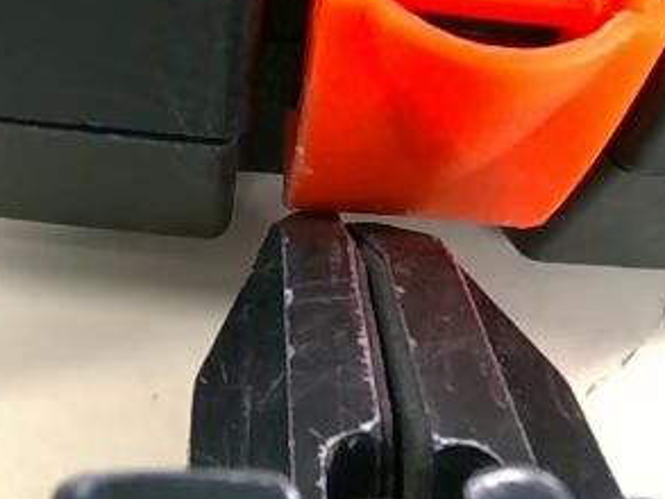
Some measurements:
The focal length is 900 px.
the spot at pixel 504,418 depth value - 6.4 cm
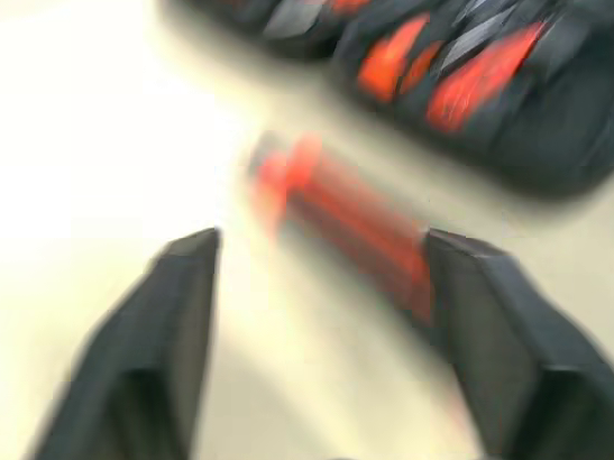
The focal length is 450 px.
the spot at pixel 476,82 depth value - 21.0 cm
